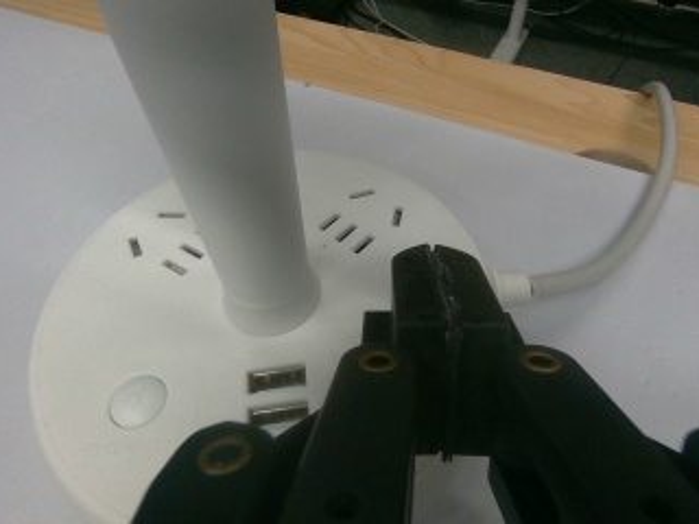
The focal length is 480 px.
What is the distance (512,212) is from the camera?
0.590 feet

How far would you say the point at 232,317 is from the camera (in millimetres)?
116

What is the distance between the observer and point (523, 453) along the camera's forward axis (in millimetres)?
64

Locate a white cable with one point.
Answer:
[632,230]

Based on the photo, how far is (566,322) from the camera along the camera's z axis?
0.490ft

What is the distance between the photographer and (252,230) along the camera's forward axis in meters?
0.09

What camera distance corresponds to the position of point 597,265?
15.0 cm

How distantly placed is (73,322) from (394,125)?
0.488 feet

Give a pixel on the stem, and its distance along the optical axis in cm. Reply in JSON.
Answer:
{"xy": [217, 153], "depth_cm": 7.6}

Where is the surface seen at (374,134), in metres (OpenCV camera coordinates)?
(0.011, -0.057, 0.210)

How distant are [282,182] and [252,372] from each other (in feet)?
0.15

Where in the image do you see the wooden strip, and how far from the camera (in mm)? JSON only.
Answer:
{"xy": [577, 116], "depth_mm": 251}

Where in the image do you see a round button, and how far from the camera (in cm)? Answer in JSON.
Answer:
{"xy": [136, 400], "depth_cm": 10.8}

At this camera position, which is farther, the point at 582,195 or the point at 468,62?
the point at 468,62

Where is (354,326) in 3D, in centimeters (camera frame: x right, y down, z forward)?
(0.2, 1.6, 11.6)

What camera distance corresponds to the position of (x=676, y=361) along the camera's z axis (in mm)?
140

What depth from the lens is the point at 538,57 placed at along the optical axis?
1453mm

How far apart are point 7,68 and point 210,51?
0.25 metres

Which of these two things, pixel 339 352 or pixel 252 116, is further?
pixel 339 352

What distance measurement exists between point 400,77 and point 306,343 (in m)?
0.21

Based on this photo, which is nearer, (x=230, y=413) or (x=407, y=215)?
(x=230, y=413)
